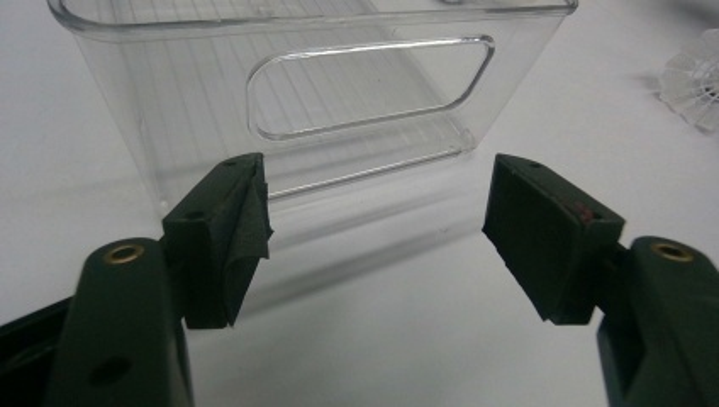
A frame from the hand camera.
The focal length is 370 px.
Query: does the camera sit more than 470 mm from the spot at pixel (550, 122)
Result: no
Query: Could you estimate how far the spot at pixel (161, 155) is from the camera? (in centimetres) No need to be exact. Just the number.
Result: 11
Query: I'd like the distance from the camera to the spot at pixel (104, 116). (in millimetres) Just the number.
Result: 160
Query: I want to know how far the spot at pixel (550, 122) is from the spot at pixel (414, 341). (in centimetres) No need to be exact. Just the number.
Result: 17
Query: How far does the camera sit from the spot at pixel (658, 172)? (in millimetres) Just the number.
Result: 221
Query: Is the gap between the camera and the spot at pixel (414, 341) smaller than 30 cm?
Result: yes
